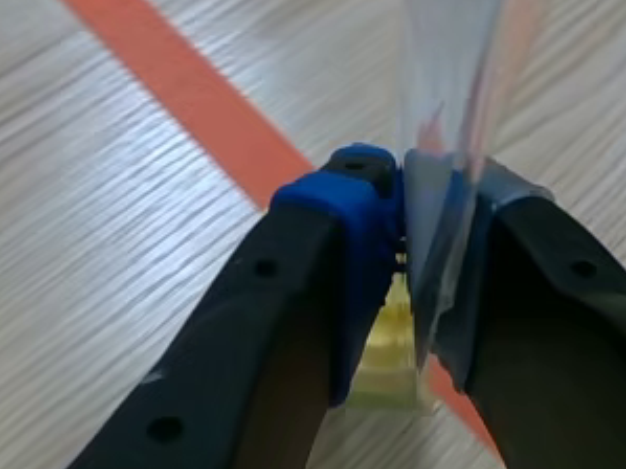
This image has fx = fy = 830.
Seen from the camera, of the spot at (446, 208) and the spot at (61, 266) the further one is the spot at (61, 266).
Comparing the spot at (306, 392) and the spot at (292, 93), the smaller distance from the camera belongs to the spot at (306, 392).
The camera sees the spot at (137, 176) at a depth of 225 mm.
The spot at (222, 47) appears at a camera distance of 244 mm.
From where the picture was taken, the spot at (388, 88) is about 242 mm away.
